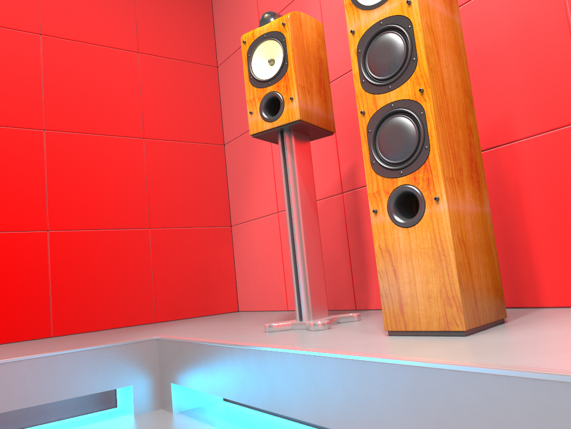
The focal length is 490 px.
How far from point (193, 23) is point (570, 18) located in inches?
87.8

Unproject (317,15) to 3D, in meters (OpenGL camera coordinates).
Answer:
(0.15, 0.92, -2.28)

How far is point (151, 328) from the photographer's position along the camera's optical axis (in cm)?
222

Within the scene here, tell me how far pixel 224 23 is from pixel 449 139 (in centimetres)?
223

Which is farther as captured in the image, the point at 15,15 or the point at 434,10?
the point at 15,15

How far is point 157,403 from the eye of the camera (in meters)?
1.74

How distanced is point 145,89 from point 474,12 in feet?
5.97

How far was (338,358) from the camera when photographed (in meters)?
0.98

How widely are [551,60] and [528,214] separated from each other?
1.47ft

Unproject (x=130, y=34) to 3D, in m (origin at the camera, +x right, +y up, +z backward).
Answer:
(-0.87, 1.01, -2.78)

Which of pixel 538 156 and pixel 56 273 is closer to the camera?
pixel 538 156

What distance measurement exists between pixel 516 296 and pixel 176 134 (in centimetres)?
201

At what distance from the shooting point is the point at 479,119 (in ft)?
5.25

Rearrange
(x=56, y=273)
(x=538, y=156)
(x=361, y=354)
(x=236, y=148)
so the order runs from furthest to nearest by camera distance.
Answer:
1. (x=236, y=148)
2. (x=56, y=273)
3. (x=538, y=156)
4. (x=361, y=354)

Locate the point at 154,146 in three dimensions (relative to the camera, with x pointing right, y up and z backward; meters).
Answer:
(-0.73, 0.38, -2.75)

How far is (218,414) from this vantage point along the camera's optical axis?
5.25ft

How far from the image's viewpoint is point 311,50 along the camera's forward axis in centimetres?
167

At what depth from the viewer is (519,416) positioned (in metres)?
0.68

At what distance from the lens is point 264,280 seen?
266 cm

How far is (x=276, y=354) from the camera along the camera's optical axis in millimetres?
1160

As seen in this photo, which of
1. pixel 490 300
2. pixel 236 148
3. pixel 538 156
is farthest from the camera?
pixel 236 148

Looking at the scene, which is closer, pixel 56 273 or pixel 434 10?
pixel 434 10

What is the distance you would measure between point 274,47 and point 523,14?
0.76 meters
